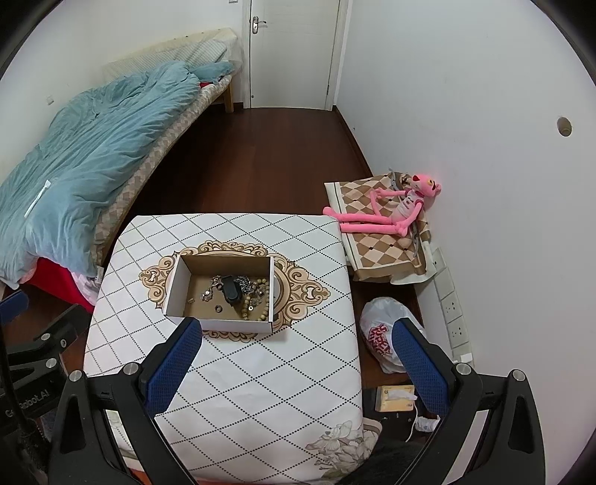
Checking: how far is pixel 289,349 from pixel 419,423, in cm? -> About 66.6 centimeters
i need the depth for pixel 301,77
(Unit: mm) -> About 1760 millimeters
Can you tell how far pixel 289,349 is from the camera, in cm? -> About 37.3 centimeters
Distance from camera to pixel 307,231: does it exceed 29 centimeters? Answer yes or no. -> Yes
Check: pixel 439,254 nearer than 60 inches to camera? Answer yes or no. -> Yes
